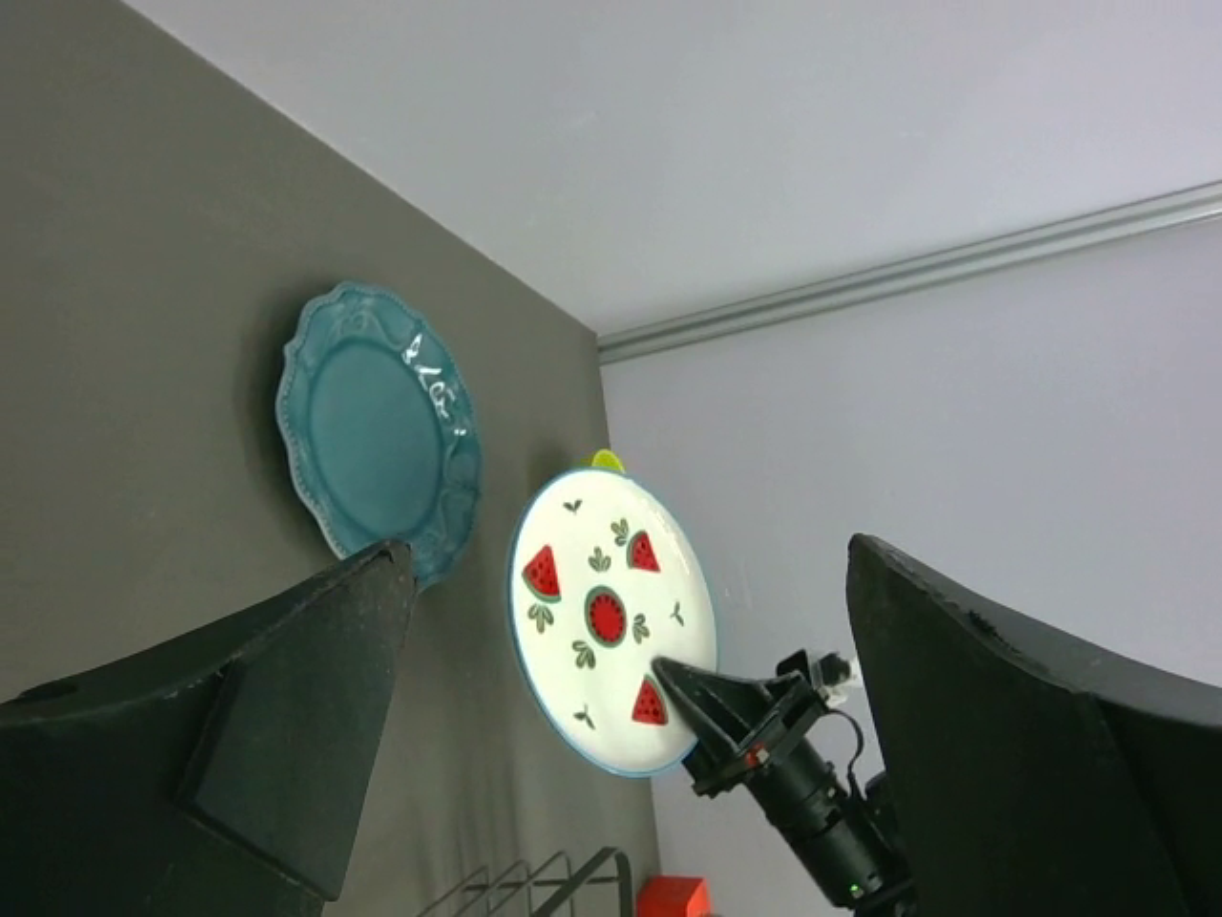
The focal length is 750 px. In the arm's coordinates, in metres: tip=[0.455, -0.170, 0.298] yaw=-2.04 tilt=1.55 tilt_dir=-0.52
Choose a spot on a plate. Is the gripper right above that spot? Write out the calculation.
Plate: at (608, 593)
Where the gripper would land: left of the picture
Offset right in the picture ≈ 0.304 m
Offset up in the picture ≈ 0.162 m
Picture right, in the arm's axes = (cos(yaw), sin(yaw)) = (cos(-2.04), sin(-2.04)) = (-0.452, -0.892)
Picture up, in the arm's axes = (-sin(yaw), cos(yaw)) = (0.892, -0.452)
Move = offset right × picture right + offset up × picture up = 0.304 × (-0.452, -0.892) + 0.162 × (0.892, -0.452) = (0.007, -0.344) m
Goal = tip + move = (0.455, -0.170) + (0.007, -0.344) = (0.462, -0.514) m
Distance to move = √(0.007² + (-0.344)²) = 0.344 m
Lined up (within 0.02 m)? 0.344 ≥ 0.02, so no
